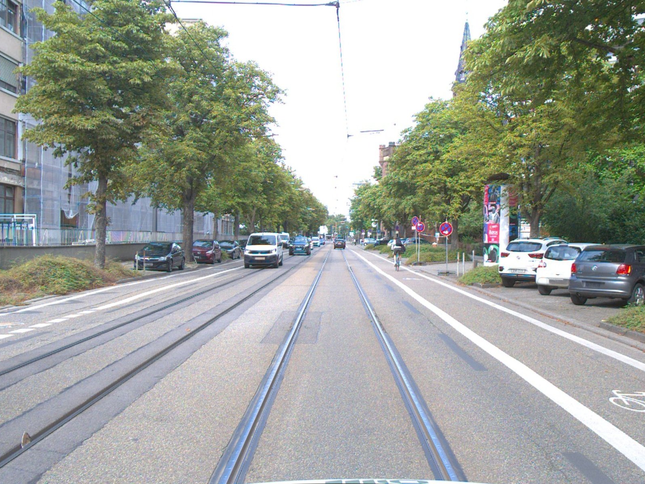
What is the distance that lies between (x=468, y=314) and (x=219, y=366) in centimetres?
722

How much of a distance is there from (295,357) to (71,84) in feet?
56.7

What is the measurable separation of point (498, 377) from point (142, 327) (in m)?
6.32

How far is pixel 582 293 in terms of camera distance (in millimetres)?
15572

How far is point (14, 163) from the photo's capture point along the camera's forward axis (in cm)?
4422

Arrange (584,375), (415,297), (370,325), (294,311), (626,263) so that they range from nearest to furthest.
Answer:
(584,375) → (370,325) → (294,311) → (626,263) → (415,297)

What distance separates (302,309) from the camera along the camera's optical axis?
13.9 m

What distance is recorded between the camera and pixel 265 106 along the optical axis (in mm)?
35477

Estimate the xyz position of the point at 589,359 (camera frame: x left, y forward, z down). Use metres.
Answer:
(-3.57, 8.61, 1.50)

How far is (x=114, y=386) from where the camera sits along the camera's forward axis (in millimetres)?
6753

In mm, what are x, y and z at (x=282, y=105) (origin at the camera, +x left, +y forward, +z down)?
(2217, 36147, -7213)

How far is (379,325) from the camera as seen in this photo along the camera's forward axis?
460 inches

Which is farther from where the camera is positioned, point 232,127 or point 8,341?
point 232,127

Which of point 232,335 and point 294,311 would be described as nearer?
point 232,335

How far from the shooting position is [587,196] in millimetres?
31232

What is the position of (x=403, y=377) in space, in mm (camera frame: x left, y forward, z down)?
(-911, 7324, 1457)

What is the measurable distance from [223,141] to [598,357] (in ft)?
94.4

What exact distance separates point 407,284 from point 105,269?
11166 millimetres

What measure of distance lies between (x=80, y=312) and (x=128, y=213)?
51408 mm

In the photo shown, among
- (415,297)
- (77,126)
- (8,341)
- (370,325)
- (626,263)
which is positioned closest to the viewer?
(8,341)

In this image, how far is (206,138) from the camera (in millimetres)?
35692

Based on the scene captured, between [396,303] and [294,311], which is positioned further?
[396,303]

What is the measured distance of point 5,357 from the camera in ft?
28.0
